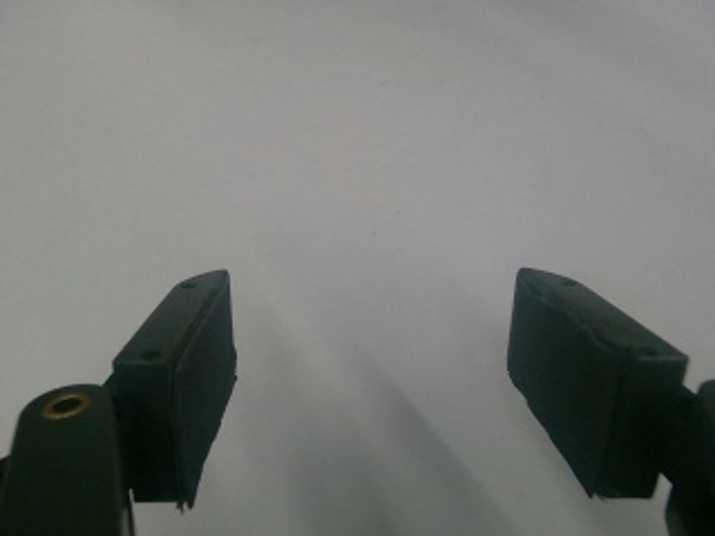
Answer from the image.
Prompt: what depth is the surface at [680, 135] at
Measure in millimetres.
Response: About 207 millimetres.

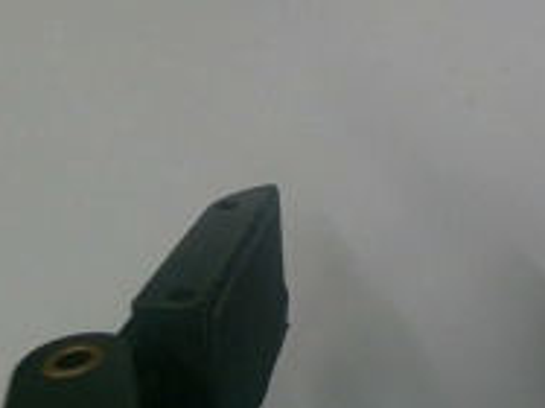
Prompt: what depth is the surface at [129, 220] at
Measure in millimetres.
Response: About 144 millimetres.

